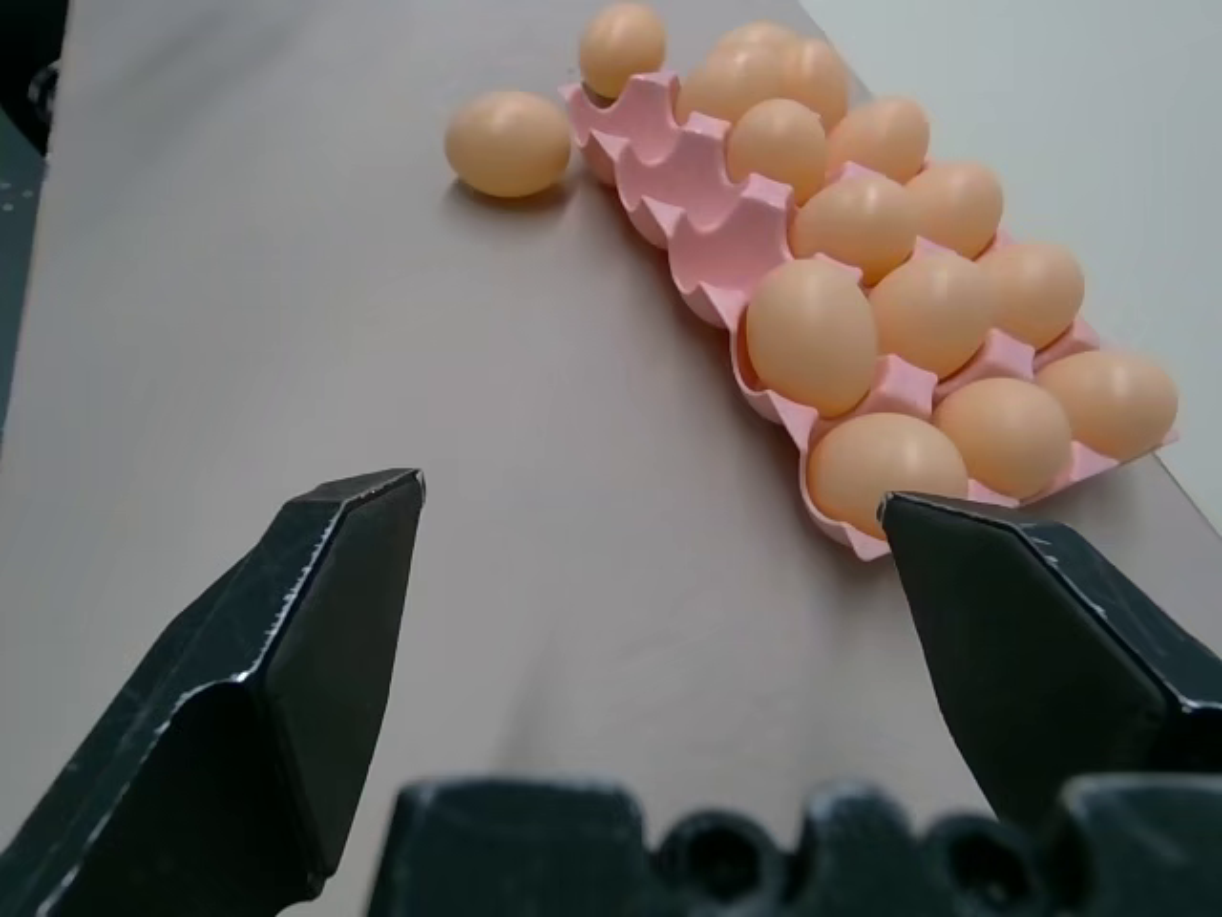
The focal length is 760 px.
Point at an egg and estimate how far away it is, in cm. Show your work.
Pixel: (1117, 400)
Opposite edges: (1085, 353), (1151, 450)
Apparent size = sqrt((1151 - 1085)^2 + (450 - 353)^2) = 117 px
Real size: about 3.7 cm
Distance = focal length * real size / apparent size = 760 * 3.7 / 117 = 24.0 cm
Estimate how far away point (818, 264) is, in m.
0.234
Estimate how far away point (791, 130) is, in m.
0.281
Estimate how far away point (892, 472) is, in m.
0.205
